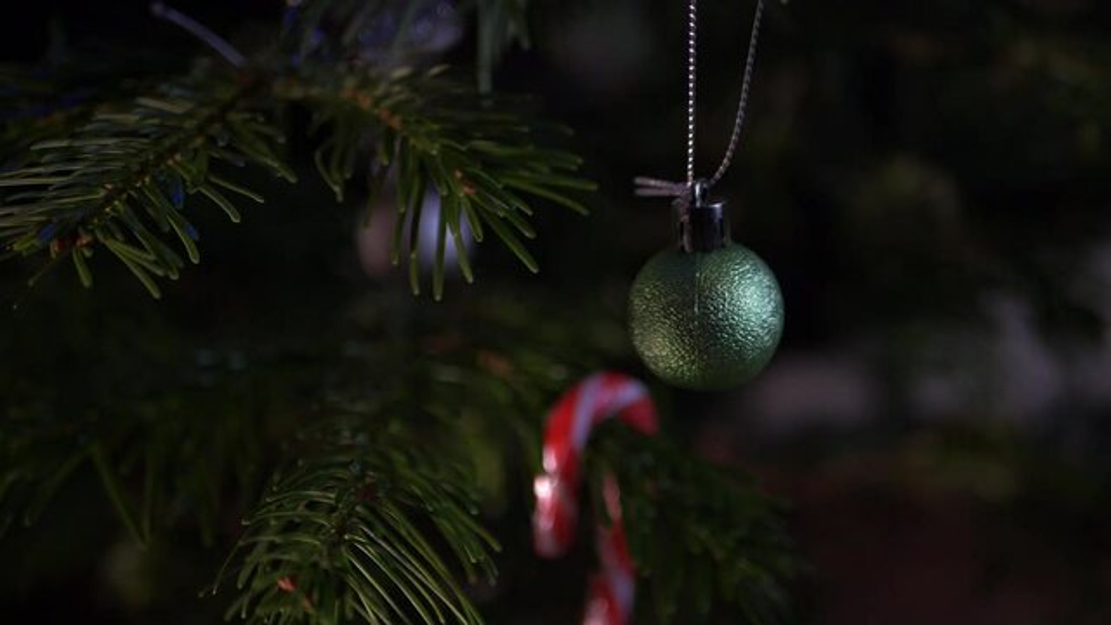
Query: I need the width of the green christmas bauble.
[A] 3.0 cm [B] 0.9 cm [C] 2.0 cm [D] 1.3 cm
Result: [A] 3.0 cm
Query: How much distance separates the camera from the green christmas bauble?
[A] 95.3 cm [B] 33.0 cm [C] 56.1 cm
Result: [B] 33.0 cm
